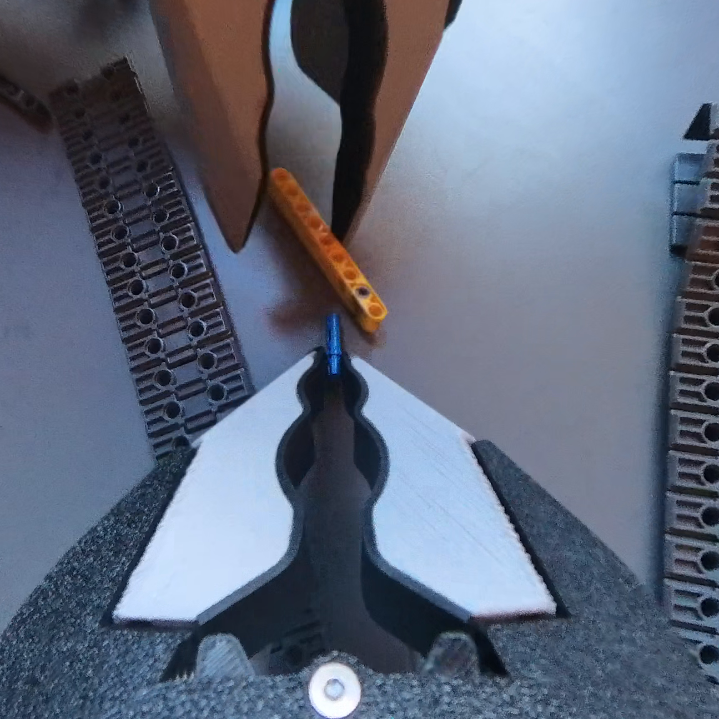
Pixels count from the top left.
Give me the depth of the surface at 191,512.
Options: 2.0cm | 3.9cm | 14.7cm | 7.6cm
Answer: 7.6cm
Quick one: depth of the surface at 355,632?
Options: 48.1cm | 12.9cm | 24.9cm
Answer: 12.9cm
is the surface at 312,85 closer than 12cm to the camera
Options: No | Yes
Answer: No
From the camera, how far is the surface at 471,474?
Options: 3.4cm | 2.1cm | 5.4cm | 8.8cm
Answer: 8.8cm
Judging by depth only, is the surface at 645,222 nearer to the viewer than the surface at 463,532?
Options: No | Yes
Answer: No
